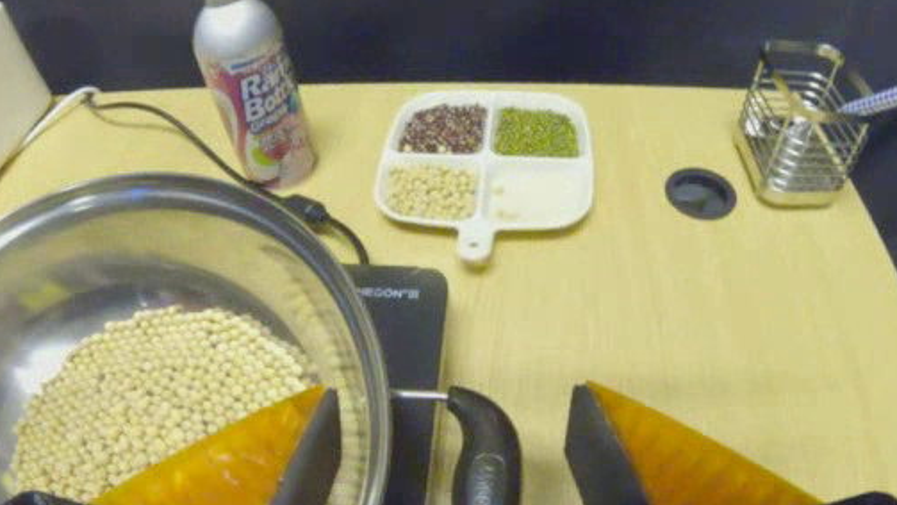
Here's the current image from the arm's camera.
Toward the divided snack dish located at (x=537, y=188): must the pot located at (x=139, y=241) shift left or right in the frame?

right

camera-relative depth of the divided snack dish located at (x=537, y=188) versus the pot located at (x=139, y=241): closer or farther?

farther

To reach the bottle, which way would the divided snack dish located at (x=537, y=188) need to slide across the image, right or left?

left

